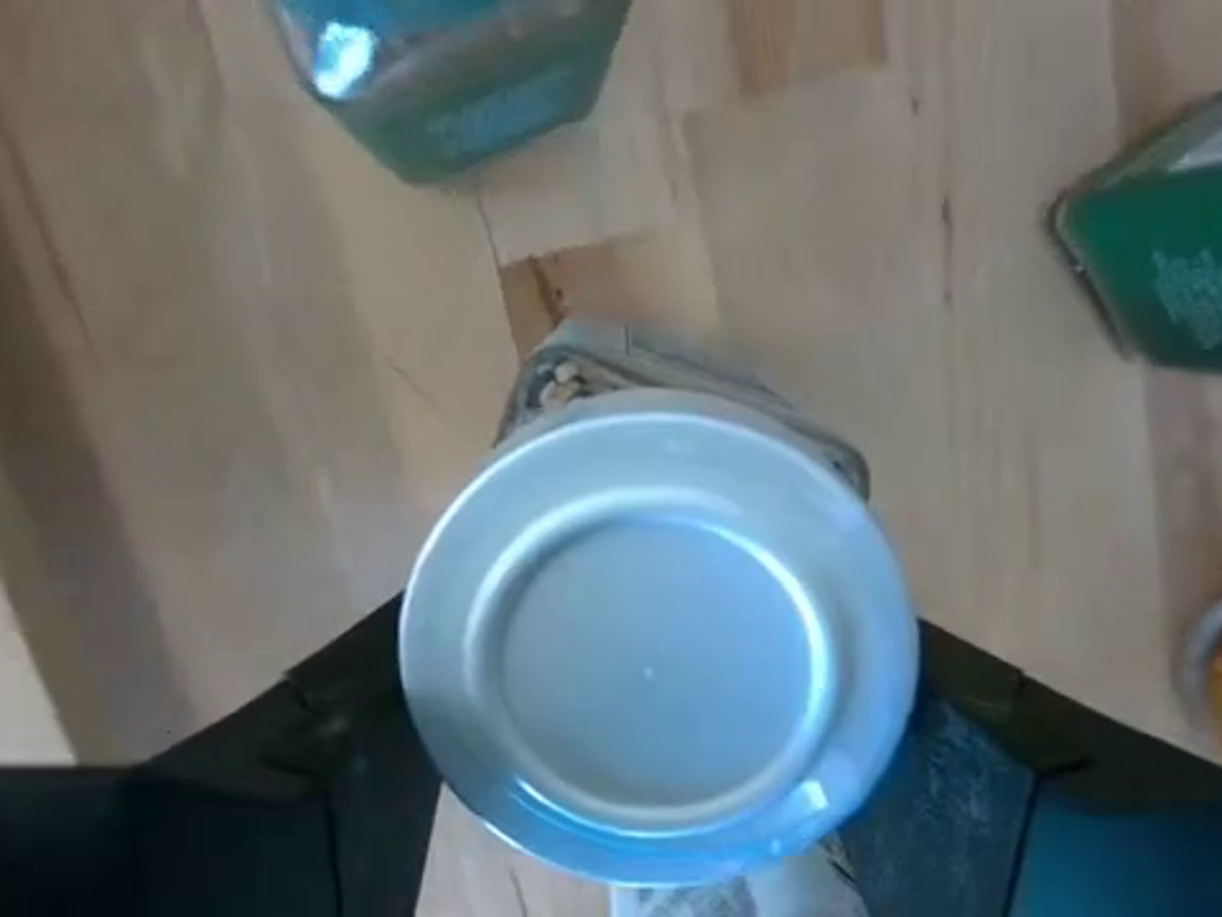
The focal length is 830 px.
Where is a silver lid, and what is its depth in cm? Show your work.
Position in the image: (658, 625)
Edges: (485, 471), (834, 821)
Apparent size = √((834 − 485)² + (821 − 471)²) = 494 px
Real size ≈ 4.5 cm
Distance from the camera = focal length × real size / apparent size = 830 × 4.5 / 494 = 7.6 cm
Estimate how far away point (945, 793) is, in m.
0.067
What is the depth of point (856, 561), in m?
0.070
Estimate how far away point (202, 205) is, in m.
0.171
